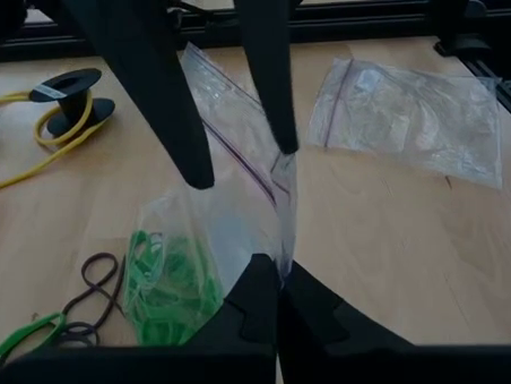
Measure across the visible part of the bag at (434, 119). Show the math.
Actual size ≈ 16.4 cm
Edge pixels: (320, 92), (498, 134)
Apparent size = √((498 − 320)² + (134 − 92)²) = 183 px
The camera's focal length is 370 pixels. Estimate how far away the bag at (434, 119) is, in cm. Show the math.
Distance = focal length × actual size ÷ apparent size = 370 × 16.4 ÷ 183 = 33.2 cm
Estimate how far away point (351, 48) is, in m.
0.44
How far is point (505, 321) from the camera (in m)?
0.21
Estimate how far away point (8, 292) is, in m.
0.23
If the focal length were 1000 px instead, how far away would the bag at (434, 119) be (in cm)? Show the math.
Distance = focal length × actual size ÷ apparent size = 1000 × 16.4 ÷ 183 = 89.6 cm
